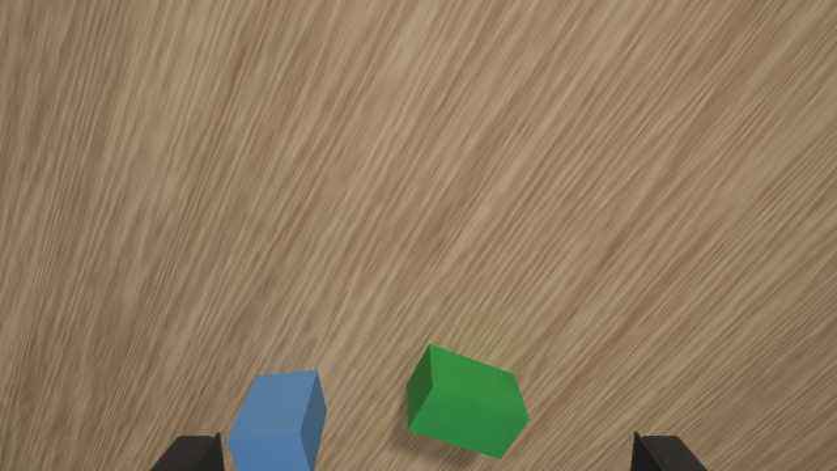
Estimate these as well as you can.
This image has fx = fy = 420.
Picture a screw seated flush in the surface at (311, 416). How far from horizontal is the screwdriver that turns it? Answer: 1 deg
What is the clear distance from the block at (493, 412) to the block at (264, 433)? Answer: 2.1 in
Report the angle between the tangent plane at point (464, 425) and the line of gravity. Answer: 90 deg
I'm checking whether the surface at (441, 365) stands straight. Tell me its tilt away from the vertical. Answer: 0 deg
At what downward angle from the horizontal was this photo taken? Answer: 67 deg
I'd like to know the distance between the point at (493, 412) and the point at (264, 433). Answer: 4.7 in
